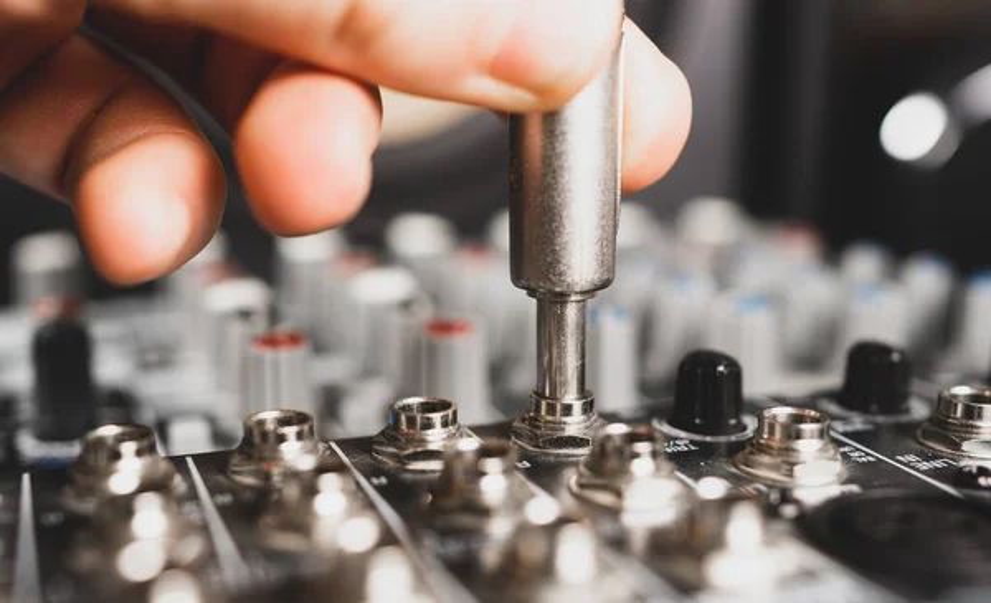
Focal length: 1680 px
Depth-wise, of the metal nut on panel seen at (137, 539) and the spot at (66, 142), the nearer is the metal nut on panel seen at (137, 539).
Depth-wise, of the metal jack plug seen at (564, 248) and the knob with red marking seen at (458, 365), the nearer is the metal jack plug.
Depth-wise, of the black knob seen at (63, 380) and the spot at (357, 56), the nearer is the spot at (357, 56).
